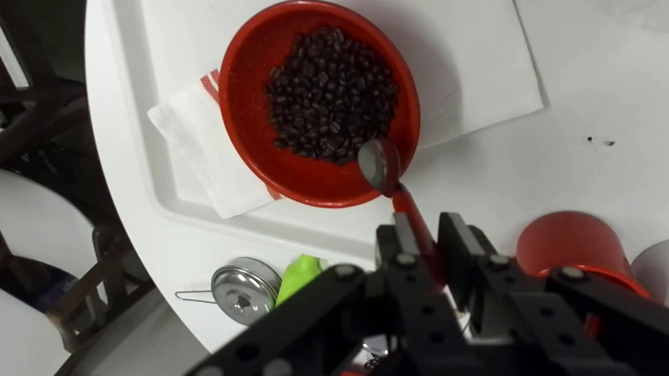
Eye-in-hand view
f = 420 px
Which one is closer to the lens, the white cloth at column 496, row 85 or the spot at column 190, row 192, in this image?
Going with the white cloth at column 496, row 85.
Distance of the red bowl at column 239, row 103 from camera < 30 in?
yes
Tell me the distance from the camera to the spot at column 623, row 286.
11.0 in, roughly.
